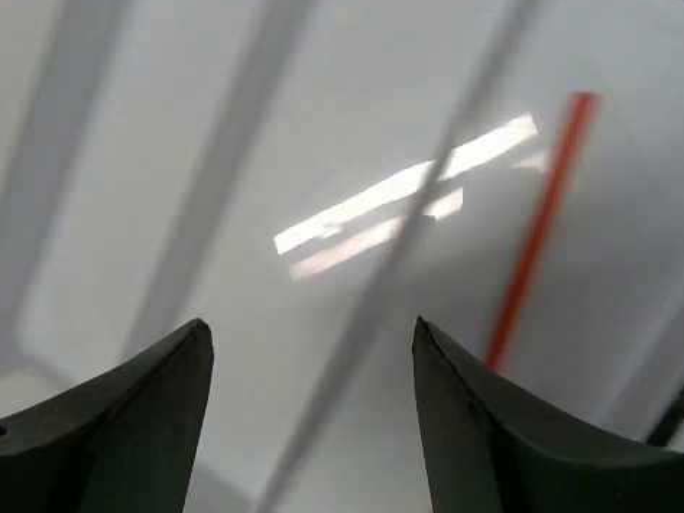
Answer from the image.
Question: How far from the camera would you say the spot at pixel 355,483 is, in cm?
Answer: That's 25.0 centimeters.

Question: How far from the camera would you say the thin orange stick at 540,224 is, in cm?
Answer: That's 22.1 centimeters.

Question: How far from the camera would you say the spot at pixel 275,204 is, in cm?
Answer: That's 24.7 centimeters.

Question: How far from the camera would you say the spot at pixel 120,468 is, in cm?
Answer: That's 8.6 centimeters.

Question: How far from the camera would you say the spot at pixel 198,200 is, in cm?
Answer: That's 25.6 centimeters.

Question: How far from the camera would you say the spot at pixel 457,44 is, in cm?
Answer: That's 22.2 centimeters.

